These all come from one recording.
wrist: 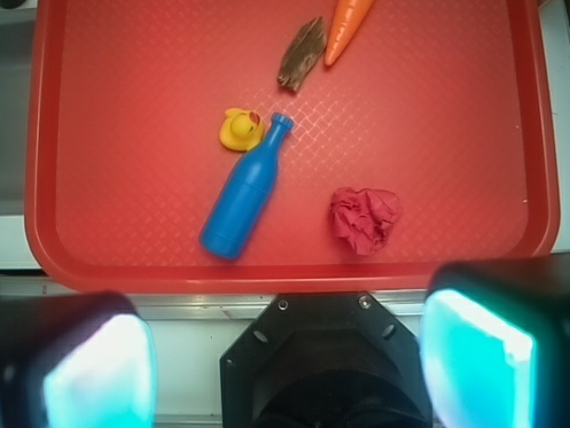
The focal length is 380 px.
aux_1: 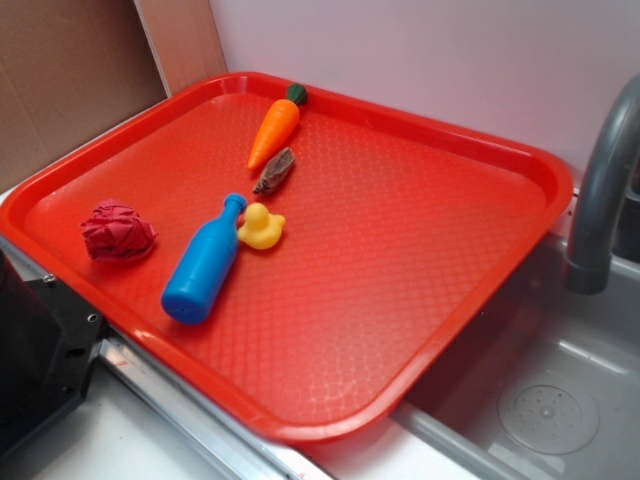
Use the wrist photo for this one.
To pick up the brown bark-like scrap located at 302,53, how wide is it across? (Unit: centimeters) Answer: It's about 2.5 centimetres across.
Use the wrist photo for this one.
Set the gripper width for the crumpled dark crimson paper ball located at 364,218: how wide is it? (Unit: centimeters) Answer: Probably around 4.0 centimetres.
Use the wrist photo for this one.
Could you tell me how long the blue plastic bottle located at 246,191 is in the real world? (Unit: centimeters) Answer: It's 10.9 centimetres long.
